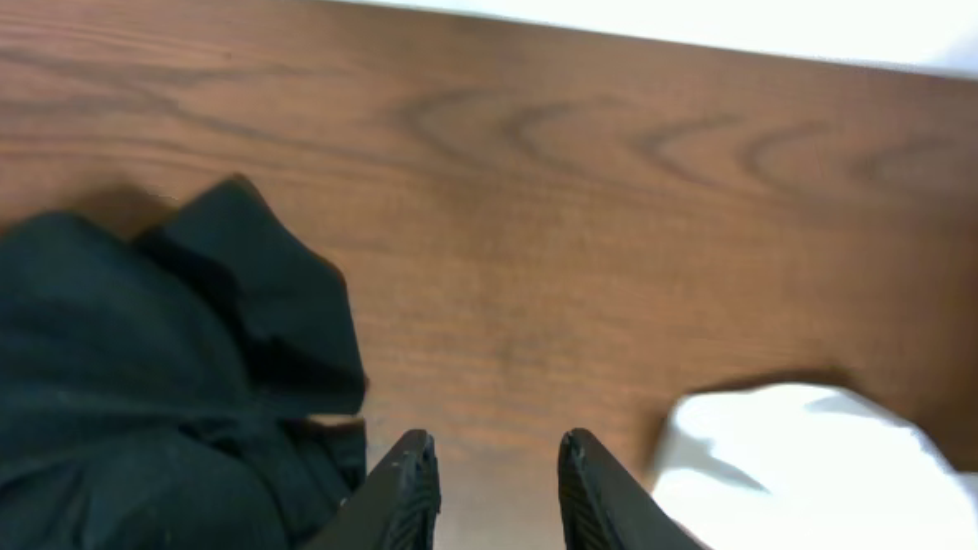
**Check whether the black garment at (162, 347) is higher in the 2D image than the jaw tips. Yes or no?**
Yes.

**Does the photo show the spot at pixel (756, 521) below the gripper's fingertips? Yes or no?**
Yes.

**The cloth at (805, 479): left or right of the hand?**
That's right.

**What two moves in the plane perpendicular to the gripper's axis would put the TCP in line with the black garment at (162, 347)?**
Move the gripper 20.1 cm to the left and 11.1 cm down.

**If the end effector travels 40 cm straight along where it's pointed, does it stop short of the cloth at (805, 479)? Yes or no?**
No.

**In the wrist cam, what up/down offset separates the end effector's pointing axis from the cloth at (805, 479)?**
23.7 cm down in the wrist view.

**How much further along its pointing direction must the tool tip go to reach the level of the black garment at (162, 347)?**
Roughly 19.3 cm ahead of the tips.

